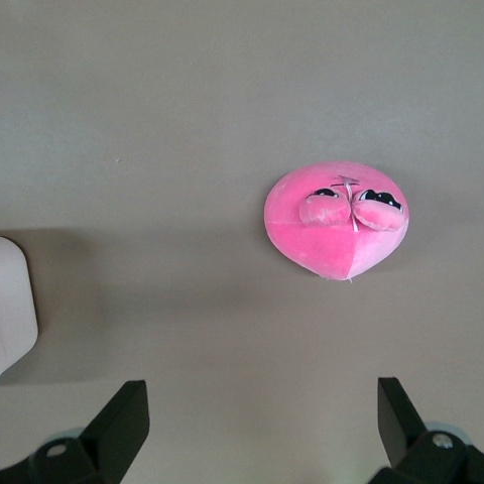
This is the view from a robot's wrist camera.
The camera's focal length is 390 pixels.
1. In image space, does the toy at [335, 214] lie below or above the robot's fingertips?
Above.
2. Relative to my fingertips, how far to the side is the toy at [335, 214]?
Right by 5.8 cm.
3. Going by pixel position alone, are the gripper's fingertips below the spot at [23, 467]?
No.
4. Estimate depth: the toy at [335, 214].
38.8 cm.
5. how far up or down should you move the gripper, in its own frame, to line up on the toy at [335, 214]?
Up by 6.2 cm.
